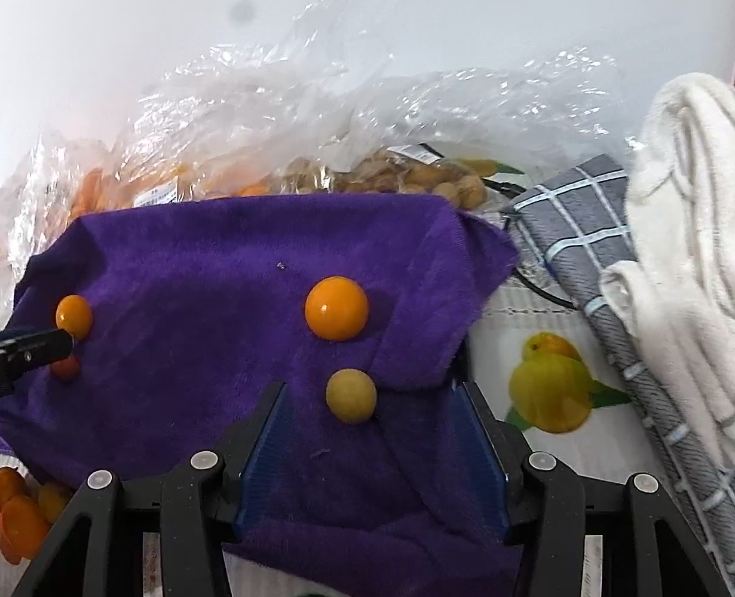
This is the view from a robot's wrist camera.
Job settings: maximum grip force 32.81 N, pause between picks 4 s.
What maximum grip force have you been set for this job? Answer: My maximum grip force is set to 32.81 N.
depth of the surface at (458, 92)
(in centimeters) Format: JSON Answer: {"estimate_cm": 19.6}
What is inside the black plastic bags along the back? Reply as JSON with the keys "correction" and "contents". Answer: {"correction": "the bags are clear, not black", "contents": "orange items and small round brownish items"}
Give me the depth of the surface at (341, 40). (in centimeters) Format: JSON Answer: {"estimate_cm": 21.5}
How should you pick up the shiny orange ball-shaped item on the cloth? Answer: Grip gently around its sides, without squeezing.
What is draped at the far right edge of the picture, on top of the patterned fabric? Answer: It is a fluffy white cloth that looks like a towel.
